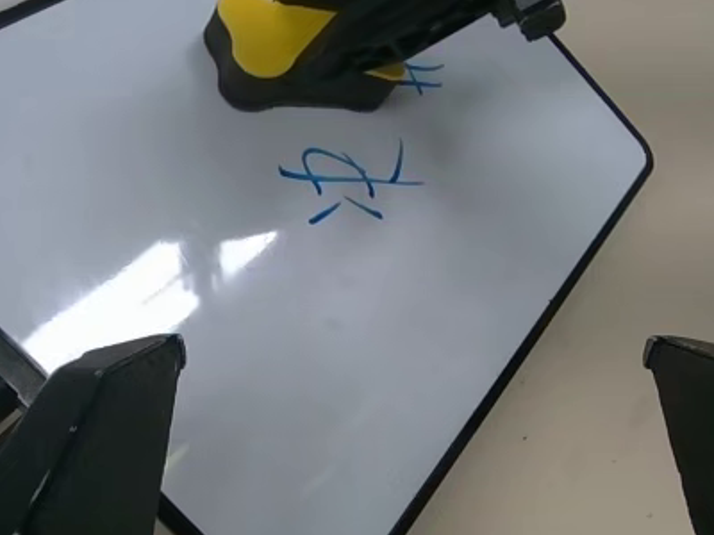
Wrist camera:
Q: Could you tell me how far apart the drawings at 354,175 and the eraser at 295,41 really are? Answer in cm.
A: 4.9 cm.
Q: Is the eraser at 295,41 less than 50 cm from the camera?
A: Yes.
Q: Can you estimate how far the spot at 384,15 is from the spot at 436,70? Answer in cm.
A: 6.0 cm.
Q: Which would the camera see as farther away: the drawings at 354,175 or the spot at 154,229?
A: The drawings at 354,175.
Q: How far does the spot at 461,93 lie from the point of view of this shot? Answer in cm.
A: 27.6 cm.
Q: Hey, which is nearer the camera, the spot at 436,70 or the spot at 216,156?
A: The spot at 216,156.
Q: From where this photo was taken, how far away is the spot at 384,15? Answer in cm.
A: 21.6 cm.
